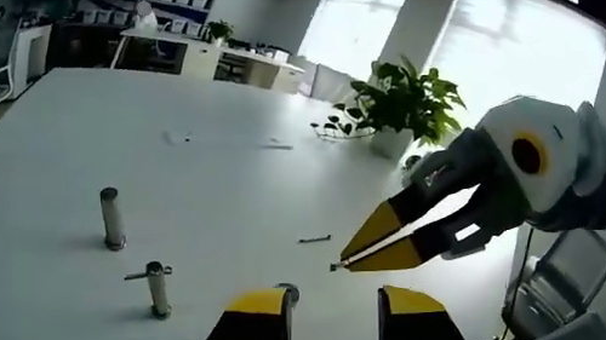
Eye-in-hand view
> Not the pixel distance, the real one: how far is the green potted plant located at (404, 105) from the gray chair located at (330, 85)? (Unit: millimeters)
1099 millimeters.
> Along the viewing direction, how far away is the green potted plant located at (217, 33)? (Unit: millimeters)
2647 millimeters.
